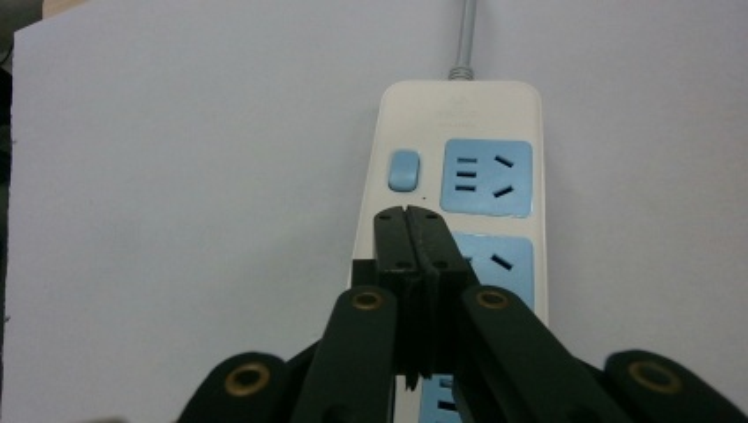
* **the blue switch button_width:** 0.01 m
* **the power strip z-depth:** 0.16 m
